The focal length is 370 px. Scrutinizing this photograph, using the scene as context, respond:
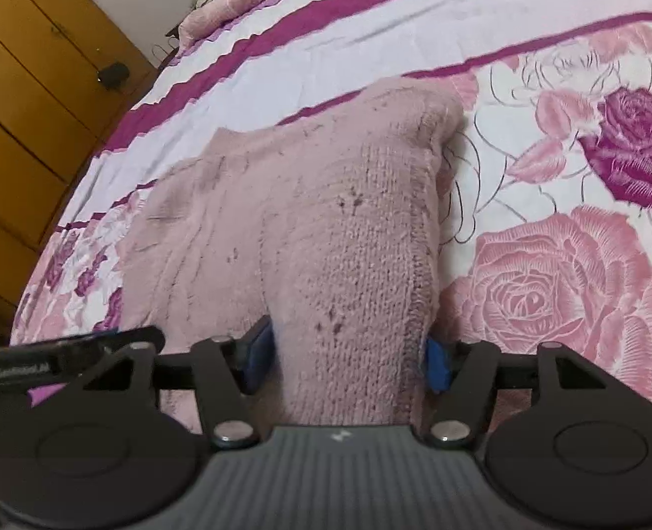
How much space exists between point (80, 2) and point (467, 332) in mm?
3047

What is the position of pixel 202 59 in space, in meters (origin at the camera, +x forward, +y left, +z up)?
(0.772, 0.310, 0.496)

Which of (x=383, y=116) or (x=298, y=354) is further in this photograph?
(x=383, y=116)

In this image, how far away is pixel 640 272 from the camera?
110 millimetres

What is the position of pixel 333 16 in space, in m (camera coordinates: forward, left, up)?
(0.436, -0.007, 0.346)

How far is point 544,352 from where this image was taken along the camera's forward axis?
0.266 feet

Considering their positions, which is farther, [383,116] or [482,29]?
[482,29]

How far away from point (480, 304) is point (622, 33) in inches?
9.33

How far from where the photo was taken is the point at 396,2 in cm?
36.1

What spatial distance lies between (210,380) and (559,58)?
27.0 centimetres

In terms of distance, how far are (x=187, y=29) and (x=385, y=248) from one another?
127.7cm

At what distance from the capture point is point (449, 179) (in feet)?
0.614

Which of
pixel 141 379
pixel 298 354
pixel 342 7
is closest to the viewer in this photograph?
pixel 141 379

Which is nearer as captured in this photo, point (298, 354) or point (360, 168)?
point (298, 354)

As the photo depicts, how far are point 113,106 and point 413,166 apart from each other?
2616 millimetres

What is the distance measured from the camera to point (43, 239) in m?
1.656

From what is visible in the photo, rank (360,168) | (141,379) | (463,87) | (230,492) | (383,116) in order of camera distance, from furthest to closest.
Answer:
(463,87) > (383,116) > (360,168) > (141,379) > (230,492)

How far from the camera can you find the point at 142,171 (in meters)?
0.497

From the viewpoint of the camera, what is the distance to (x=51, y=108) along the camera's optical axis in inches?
64.61

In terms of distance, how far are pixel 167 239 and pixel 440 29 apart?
0.282m

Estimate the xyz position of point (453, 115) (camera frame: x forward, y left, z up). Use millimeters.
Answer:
(164, -63, 73)

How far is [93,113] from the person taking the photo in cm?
191.9

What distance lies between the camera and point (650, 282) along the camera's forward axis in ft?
0.345
